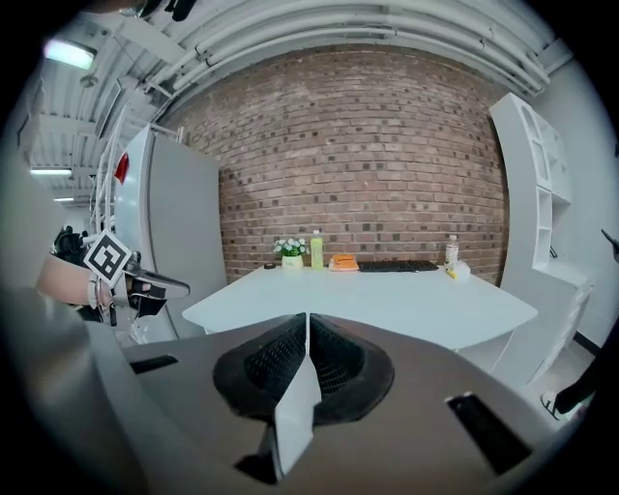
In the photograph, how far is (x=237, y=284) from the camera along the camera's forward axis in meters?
0.633

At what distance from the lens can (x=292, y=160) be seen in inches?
32.59

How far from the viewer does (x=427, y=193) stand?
0.705 meters

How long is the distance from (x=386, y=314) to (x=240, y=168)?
3.786 ft

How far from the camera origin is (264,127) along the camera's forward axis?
32.34 inches

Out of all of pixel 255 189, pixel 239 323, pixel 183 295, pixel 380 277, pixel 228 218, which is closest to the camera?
pixel 183 295

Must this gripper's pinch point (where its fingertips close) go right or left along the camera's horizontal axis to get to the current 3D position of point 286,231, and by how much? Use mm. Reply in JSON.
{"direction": "left", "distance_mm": 143}

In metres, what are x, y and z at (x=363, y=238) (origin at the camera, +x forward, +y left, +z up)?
(0.823, -0.305, 0.038)

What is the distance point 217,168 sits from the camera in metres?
0.847

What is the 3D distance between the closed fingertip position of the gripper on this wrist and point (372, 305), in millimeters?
411

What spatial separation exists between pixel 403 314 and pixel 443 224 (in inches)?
28.27

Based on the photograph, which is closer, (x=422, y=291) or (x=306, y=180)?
(x=422, y=291)

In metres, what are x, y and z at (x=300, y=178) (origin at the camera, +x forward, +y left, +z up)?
(0.838, 0.062, 0.402)

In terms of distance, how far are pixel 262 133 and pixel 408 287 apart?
1.223 metres

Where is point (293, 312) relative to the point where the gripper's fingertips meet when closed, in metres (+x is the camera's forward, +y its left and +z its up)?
(0.318, 0.046, -0.156)

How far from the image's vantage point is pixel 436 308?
0.353 m

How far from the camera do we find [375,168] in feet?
2.448

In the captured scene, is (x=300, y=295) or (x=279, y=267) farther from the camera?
(x=279, y=267)

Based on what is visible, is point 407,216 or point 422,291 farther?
point 407,216

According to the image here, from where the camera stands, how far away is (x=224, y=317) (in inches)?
15.08

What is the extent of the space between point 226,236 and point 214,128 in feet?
3.062

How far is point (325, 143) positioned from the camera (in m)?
0.775

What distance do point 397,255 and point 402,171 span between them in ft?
1.630

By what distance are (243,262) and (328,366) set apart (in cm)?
105.8

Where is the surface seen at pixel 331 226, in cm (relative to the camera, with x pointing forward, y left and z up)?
(84.9, -12.1, 10.7)

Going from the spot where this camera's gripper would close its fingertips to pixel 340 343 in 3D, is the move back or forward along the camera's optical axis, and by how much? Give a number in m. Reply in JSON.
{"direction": "back", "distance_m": 0.033}

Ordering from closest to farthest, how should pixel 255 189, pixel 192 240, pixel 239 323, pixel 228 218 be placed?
pixel 239 323, pixel 192 240, pixel 255 189, pixel 228 218
